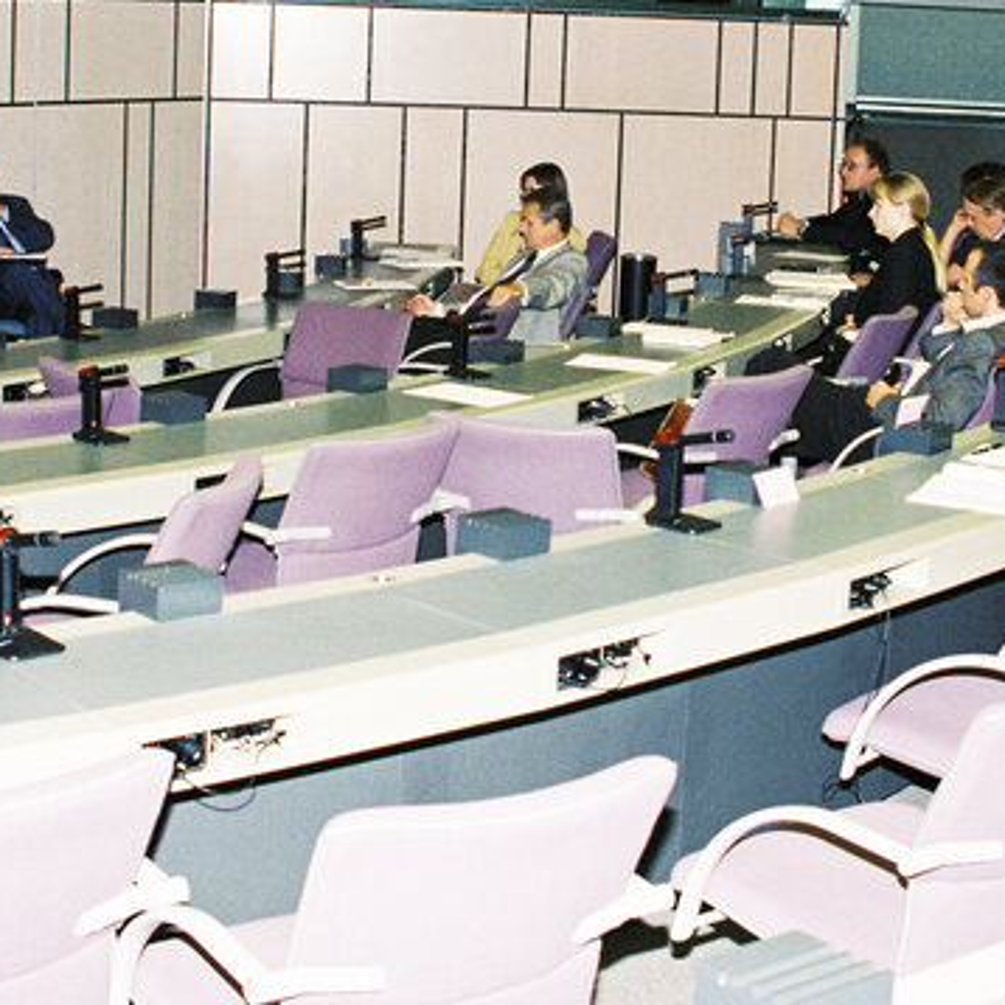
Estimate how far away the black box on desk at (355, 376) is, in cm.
610.9
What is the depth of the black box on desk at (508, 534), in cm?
416.8
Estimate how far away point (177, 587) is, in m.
3.652
